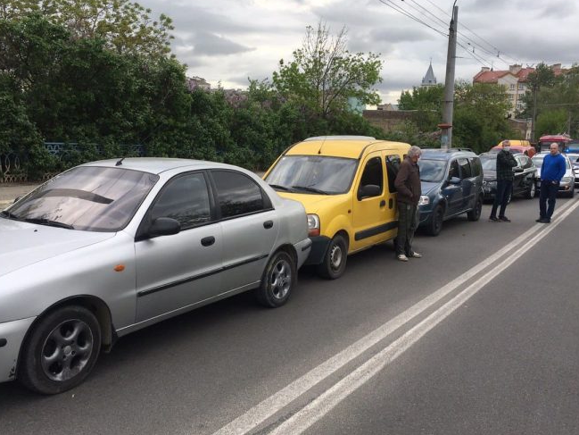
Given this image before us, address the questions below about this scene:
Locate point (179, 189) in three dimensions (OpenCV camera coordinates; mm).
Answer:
(-966, -243, 4642)

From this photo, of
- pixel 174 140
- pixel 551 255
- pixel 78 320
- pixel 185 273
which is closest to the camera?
pixel 78 320

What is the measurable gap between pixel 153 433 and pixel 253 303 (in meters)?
2.74

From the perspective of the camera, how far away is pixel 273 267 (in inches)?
221

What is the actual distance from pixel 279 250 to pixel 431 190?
5641 mm

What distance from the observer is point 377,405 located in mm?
3615

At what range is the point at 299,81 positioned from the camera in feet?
66.7

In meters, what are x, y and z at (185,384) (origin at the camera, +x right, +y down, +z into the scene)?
(-0.77, 1.23, 3.86)

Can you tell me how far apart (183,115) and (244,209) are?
33.3 feet

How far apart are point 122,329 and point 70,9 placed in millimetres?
23251

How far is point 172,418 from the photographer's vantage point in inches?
133

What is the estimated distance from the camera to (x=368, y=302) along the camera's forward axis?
19.8 ft

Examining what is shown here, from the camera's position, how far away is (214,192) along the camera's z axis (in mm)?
4969

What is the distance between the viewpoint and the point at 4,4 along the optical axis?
910 inches

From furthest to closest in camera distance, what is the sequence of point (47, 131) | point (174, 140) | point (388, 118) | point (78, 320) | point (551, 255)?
point (388, 118) → point (174, 140) → point (47, 131) → point (551, 255) → point (78, 320)

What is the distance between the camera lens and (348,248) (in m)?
7.17

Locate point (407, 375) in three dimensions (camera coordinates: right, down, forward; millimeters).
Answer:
(919, 1233, 4096)

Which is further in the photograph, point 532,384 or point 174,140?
point 174,140

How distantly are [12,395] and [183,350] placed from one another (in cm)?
134

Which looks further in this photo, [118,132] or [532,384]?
[118,132]

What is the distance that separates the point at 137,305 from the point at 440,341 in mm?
2718

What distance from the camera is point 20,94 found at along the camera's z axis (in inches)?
460

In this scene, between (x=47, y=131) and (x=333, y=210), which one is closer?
(x=333, y=210)
